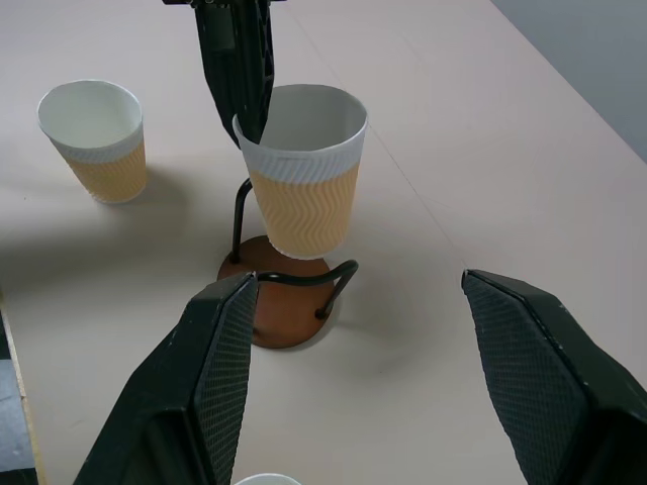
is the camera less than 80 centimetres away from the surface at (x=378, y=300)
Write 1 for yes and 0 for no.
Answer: 1
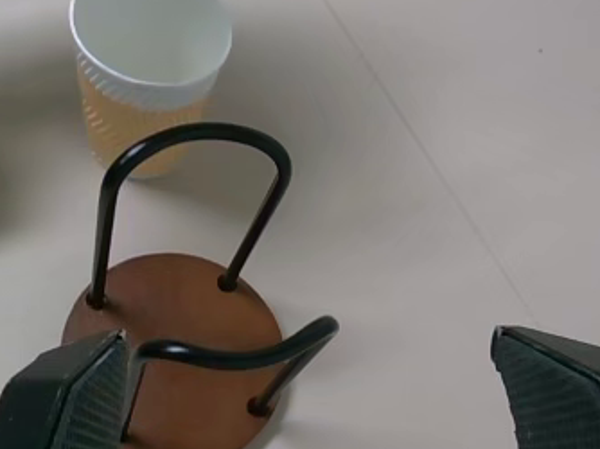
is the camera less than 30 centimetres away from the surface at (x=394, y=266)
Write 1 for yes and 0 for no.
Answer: 0
